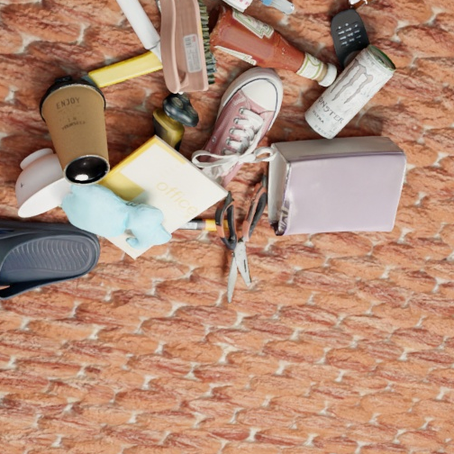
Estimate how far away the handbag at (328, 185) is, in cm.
128.0
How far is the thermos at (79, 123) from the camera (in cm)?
112.4
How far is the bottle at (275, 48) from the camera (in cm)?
119.1
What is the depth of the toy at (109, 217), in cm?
119.5
